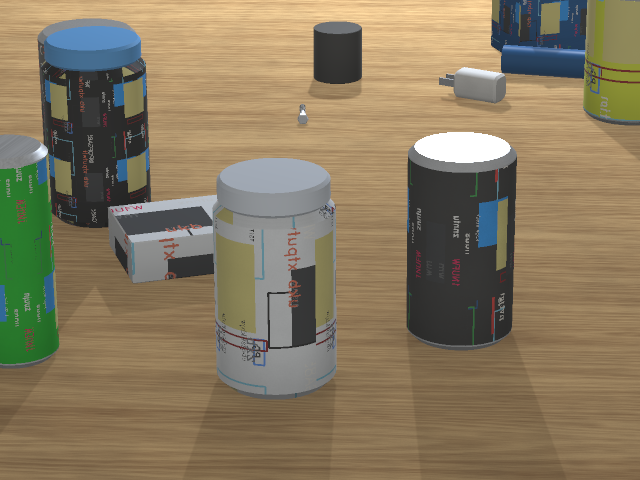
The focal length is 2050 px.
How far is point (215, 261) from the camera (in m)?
1.188
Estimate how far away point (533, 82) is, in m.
1.790
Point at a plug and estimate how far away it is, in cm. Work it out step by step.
Position in the image: (476, 84)
Opposite edges: (439, 78), (505, 89)
Apparent span = √((505 − 439)² + (89 − 78)²) = 67 px
Actual span ≈ 5.9 cm
Depth = focal length × actual span ÷ apparent span = 2050 × 5.9 ÷ 67 = 180.5 cm
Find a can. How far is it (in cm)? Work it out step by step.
Position in the image: (460, 240)
Opposite edges: (457, 349), (463, 132)
Apparent span = √((463 − 457)² + (349 − 132)²) = 217 px
Actual span ≈ 13.3 cm
Depth = focal length × actual span ÷ apparent span = 2050 × 13.3 ÷ 217 = 125.6 cm
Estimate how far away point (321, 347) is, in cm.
119.3
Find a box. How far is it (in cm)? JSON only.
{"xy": [163, 238], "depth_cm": 136.2}
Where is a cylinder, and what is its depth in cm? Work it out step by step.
Position in the image: (337, 52)
Opposite edges: (337, 21), (337, 83)
Apparent span = 83 − 21 = 62 px
Actual span ≈ 5.6 cm
Depth = focal length × actual span ÷ apparent span = 2050 × 5.6 ÷ 62 = 185.2 cm
